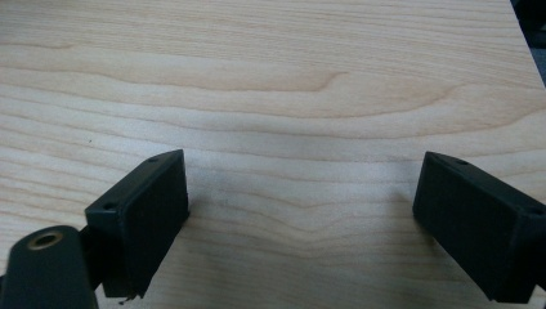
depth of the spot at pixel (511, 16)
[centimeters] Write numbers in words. fifteen centimetres
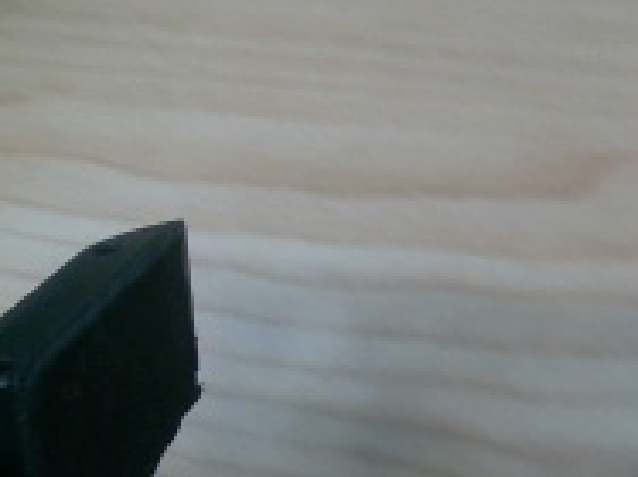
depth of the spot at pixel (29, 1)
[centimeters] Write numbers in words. twenty centimetres
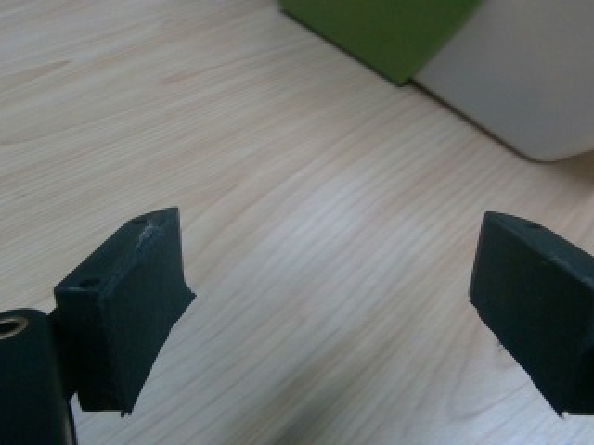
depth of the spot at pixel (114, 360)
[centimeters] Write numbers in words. seven centimetres
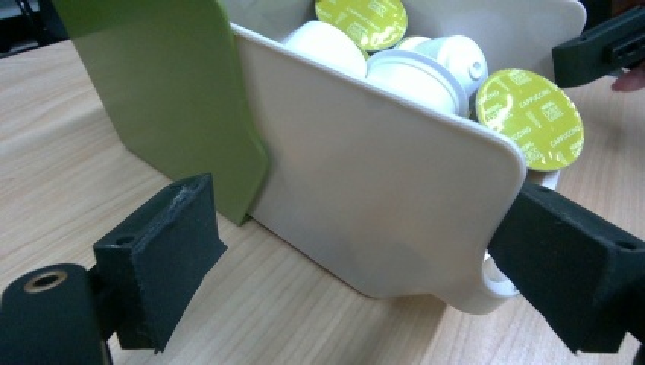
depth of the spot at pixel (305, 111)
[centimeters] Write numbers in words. ten centimetres
